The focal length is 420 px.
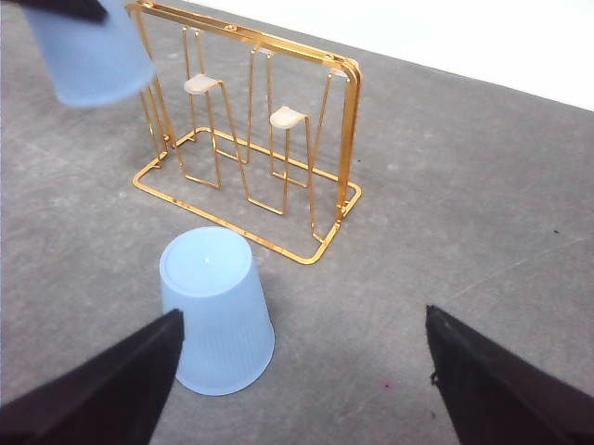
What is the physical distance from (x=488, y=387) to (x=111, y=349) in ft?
0.28

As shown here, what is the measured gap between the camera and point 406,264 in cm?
39.9

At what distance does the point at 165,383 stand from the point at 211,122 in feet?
1.12

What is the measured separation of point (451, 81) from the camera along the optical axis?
25.62 inches

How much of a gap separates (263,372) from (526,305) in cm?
23.8

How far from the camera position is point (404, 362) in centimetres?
33.3

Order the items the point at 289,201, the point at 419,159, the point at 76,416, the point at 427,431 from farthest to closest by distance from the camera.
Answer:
1. the point at 419,159
2. the point at 289,201
3. the point at 427,431
4. the point at 76,416

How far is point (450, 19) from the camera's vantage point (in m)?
0.62

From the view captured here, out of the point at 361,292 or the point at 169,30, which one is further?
the point at 169,30

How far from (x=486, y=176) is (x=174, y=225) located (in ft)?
1.17

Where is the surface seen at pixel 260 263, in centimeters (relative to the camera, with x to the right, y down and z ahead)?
(-4.2, 4.0, 39.3)

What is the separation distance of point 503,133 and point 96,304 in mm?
518

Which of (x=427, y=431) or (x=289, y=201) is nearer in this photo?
(x=427, y=431)

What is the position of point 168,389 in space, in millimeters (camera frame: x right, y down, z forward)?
(-36, 45, 112)

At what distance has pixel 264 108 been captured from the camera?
0.57 meters

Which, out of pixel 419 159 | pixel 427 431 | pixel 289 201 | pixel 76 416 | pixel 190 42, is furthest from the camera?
pixel 190 42

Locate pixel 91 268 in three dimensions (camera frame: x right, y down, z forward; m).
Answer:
(-0.193, 0.043, 0.381)

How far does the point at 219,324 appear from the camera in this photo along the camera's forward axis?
25.9cm

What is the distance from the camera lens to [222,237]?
272mm

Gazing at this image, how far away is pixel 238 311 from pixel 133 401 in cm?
17.0

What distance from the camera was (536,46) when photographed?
59.1 centimetres

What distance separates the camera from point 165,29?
2.414ft
